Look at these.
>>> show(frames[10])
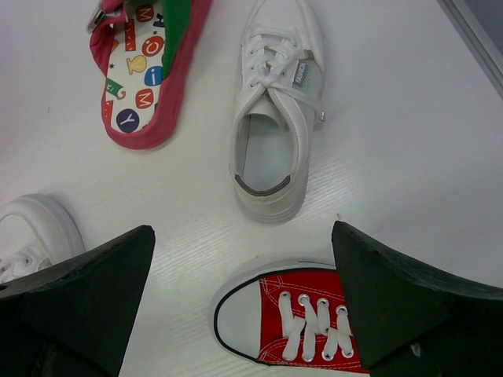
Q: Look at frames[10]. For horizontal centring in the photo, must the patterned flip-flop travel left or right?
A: Right
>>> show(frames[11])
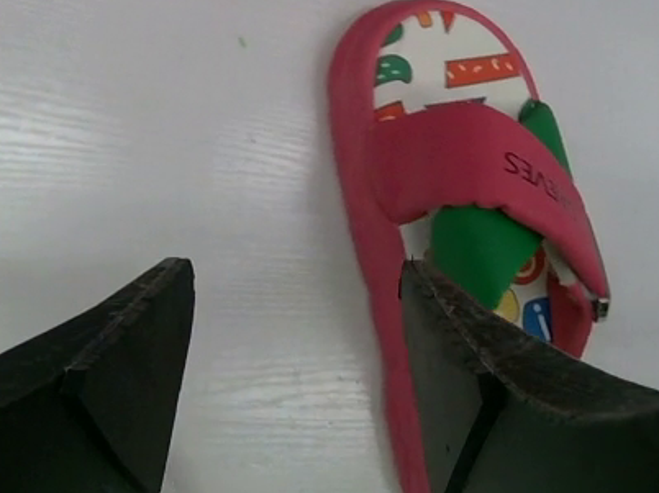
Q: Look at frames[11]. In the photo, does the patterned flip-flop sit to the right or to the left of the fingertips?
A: Right
